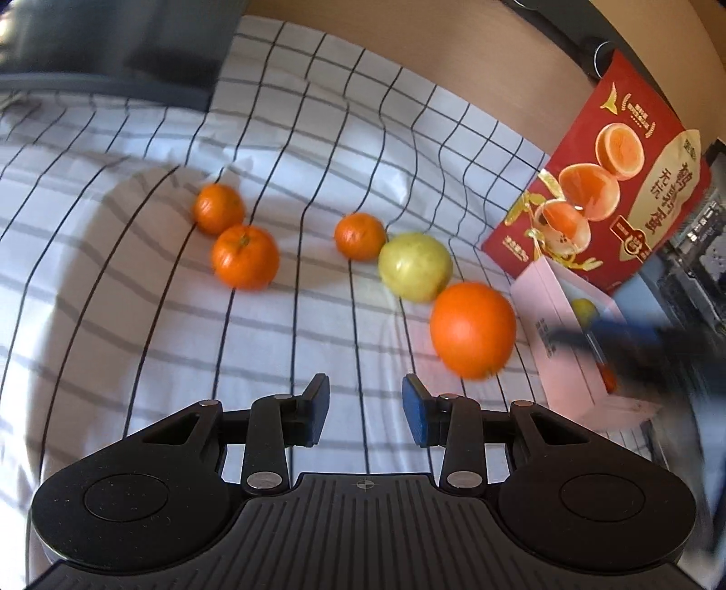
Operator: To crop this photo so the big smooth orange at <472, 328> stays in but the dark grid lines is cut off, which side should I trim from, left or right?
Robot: left
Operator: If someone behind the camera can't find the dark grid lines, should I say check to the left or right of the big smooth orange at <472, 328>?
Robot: left
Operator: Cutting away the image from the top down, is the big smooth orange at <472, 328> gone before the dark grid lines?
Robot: no
